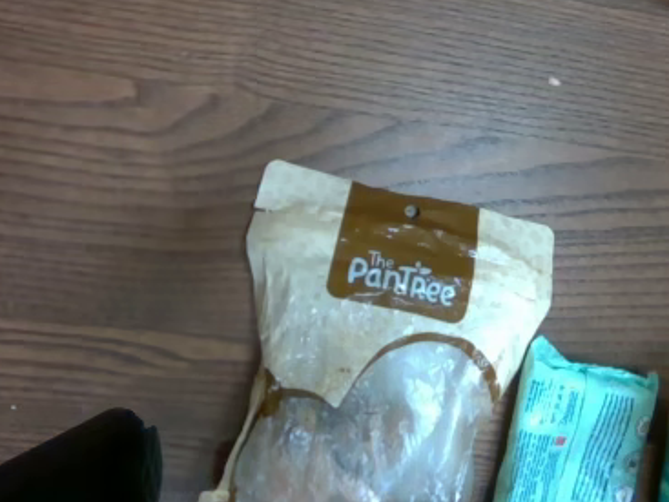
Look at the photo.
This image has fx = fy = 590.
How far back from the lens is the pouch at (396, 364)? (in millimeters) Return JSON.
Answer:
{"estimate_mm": 284}
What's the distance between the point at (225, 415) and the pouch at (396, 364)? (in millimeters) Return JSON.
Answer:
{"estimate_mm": 95}
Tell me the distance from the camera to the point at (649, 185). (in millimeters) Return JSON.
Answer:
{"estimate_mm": 313}
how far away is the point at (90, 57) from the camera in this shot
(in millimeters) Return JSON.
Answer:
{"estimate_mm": 312}
